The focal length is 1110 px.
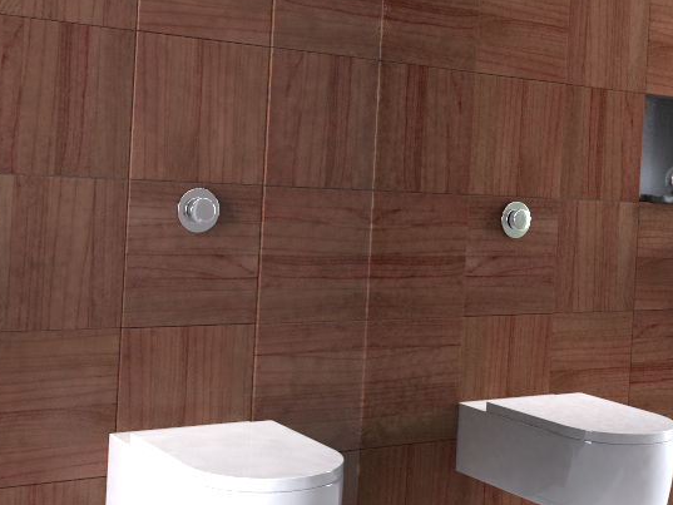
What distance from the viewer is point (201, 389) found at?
2534 millimetres

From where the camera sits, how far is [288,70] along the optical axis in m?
2.57

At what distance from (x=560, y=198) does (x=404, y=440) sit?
0.76 meters

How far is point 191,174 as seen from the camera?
2.48m

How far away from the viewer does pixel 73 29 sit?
91.4 inches

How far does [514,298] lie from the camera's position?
7.38 feet

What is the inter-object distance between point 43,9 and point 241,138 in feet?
1.67

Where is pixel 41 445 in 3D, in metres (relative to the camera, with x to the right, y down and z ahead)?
(-0.60, 0.40, 2.37)

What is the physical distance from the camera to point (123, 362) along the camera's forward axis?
96.0 inches

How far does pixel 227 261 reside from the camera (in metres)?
2.54

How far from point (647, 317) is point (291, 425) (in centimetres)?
101

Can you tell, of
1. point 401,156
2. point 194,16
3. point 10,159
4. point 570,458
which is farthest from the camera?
point 401,156

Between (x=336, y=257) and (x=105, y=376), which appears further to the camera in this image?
(x=336, y=257)

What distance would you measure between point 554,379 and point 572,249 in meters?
0.25

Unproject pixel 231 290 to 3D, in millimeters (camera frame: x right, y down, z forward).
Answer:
(-236, 84, 2550)

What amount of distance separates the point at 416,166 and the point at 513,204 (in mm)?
364

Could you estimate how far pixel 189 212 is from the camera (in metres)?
2.46

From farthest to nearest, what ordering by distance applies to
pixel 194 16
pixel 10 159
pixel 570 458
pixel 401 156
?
1. pixel 401 156
2. pixel 194 16
3. pixel 10 159
4. pixel 570 458

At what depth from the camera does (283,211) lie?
2.59 m

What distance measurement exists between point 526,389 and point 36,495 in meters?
1.03

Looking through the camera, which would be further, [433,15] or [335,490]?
[433,15]

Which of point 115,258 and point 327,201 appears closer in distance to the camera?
point 115,258

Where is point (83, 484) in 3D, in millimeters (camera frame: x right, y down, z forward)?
(-530, 486, 2423)
